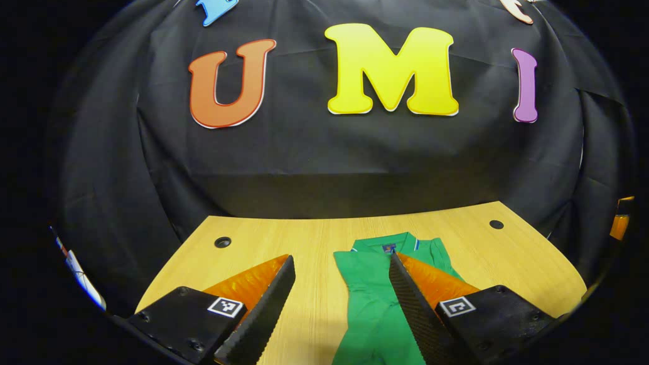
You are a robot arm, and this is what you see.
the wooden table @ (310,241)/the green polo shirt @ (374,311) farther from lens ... wooden table
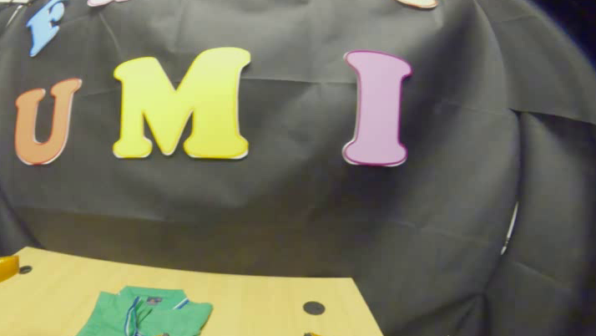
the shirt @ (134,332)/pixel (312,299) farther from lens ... pixel (312,299)
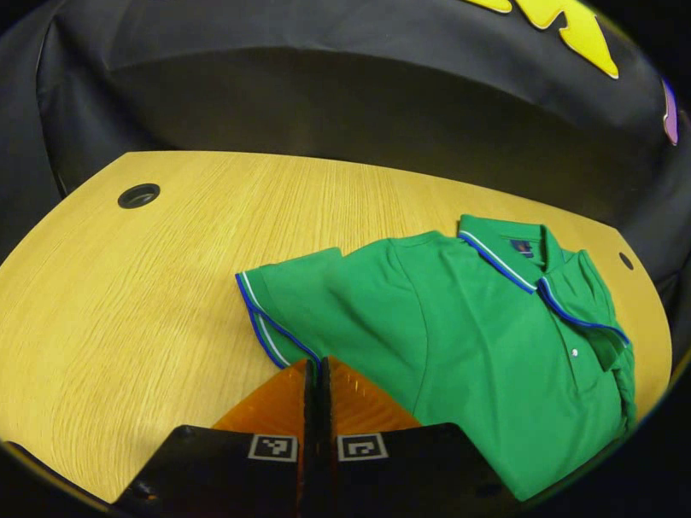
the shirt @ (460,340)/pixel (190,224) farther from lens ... pixel (190,224)
